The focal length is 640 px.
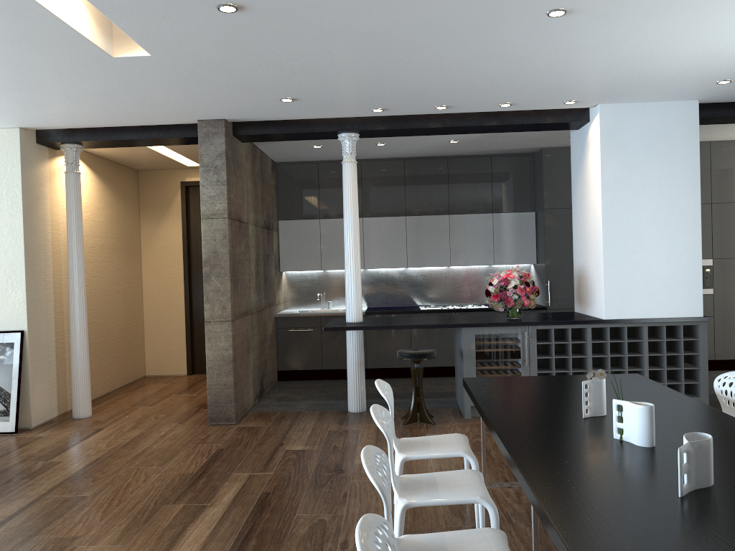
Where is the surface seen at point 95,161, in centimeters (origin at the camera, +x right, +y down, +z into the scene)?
(-337, -142, 788)

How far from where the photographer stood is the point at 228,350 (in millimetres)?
6245

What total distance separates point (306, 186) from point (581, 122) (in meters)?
3.91

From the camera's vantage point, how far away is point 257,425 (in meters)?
6.19

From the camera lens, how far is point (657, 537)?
1.82 meters

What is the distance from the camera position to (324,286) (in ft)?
30.4

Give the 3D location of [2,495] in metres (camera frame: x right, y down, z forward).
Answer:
(-2.55, 1.54, 4.45)

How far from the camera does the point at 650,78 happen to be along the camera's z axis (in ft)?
17.2

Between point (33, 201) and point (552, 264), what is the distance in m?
6.15

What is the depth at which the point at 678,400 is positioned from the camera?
139 inches

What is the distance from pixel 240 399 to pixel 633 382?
3.88 metres

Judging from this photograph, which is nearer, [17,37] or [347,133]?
[17,37]

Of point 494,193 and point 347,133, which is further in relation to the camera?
point 494,193

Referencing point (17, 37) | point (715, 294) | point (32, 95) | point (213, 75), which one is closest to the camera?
point (17, 37)

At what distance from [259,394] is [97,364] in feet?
6.91

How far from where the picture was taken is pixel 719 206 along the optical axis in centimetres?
826

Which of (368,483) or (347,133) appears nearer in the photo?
(368,483)

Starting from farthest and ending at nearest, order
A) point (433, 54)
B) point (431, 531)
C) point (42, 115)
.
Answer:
point (42, 115)
point (433, 54)
point (431, 531)

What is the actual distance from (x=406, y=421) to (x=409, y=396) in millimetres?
1299

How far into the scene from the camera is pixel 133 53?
14.2ft

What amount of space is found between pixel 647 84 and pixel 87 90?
464 cm

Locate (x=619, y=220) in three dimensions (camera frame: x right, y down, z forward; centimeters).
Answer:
(240, -52, 608)

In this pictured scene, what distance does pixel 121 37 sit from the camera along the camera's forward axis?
14.2 feet
